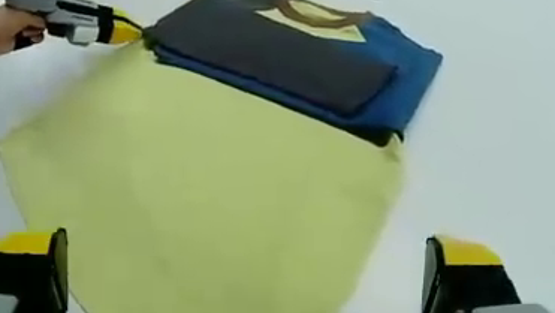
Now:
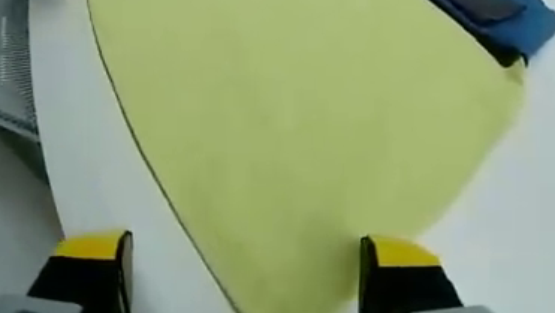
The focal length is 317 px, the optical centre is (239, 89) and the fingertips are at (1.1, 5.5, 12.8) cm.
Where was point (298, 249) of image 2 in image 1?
out of view
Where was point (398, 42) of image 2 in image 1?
[271, 172]
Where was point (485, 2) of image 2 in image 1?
[351, 88]
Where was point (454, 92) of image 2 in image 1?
[329, 199]
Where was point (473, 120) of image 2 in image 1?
[353, 217]
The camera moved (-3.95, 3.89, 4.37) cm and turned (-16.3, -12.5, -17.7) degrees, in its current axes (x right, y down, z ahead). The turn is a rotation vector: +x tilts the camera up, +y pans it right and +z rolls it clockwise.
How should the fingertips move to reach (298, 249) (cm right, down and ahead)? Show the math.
Same point in image 1: out of view, so can't triangulate
Depth ~ 12.4 cm
Right of the camera ~ 2.5 cm
Down from the camera ~ 7.0 cm
From the fingertips = (right, down, depth) - fingertips = (2.5, 7.0, 12.4) - (1.1, 5.5, 12.8) = (1.4, 1.5, -0.4) cm
Between the fingers? maybe
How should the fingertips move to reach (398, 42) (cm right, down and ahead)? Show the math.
Same point in image 1: (271, 172)
Lens distortion: too large to triangulate
Depth ~ 18.5 cm
Right of the camera ~ 10.3 cm
Down from the camera ~ -3.0 cm
From the fingertips = (right, down, depth) - fingertips = (10.3, -3.0, 18.5) - (1.1, 5.5, 12.8) = (9.2, -8.5, 5.7) cm
Between the fingers? no
